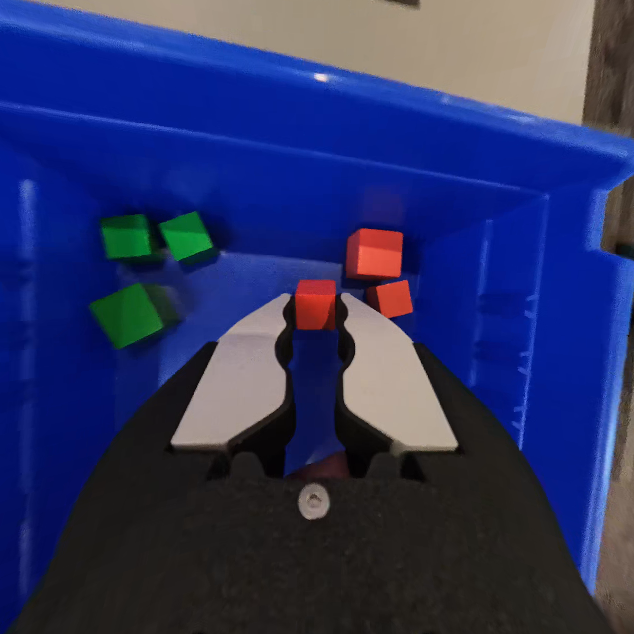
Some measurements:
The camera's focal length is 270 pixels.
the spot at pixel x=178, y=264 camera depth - 6.1 in
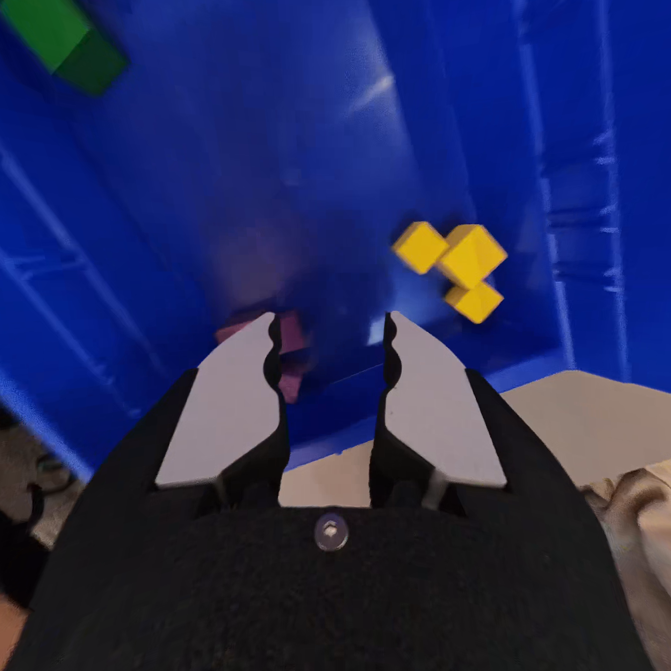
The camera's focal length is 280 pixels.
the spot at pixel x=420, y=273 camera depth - 6.2 in
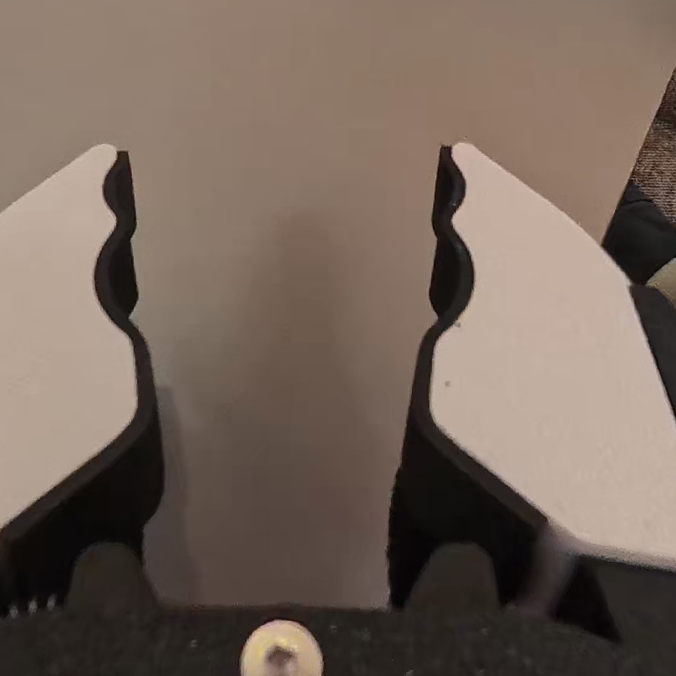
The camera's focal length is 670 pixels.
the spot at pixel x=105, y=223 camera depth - 3.8 in
